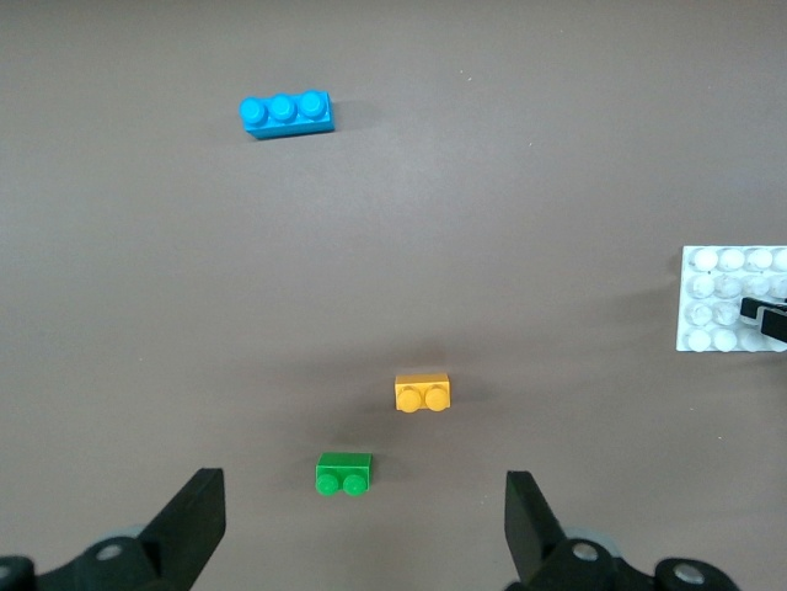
Which way is the yellow block from the gripper, left or right? Tell me briefly.

Right, that's it.

Determine the axial distance between the fingertips and the yellow block. Tell me briefly.

The yellow block: 388 mm.

